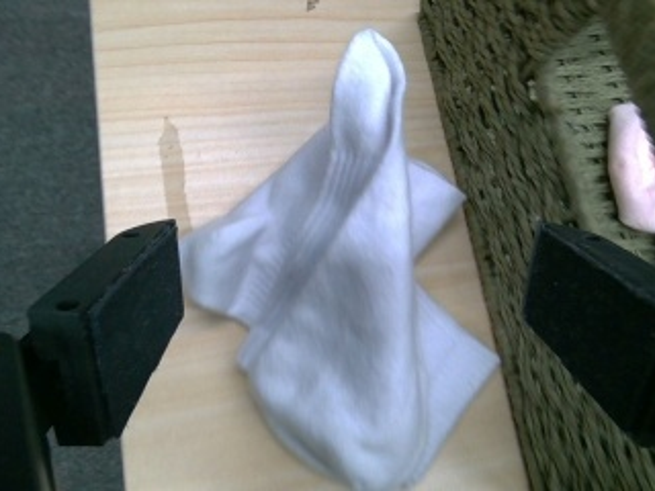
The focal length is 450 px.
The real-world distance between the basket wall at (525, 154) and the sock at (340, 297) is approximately 0.09 m.
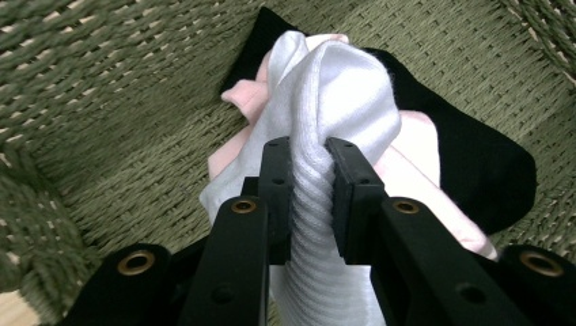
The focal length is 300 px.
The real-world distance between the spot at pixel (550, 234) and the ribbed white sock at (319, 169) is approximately 0.21 m.
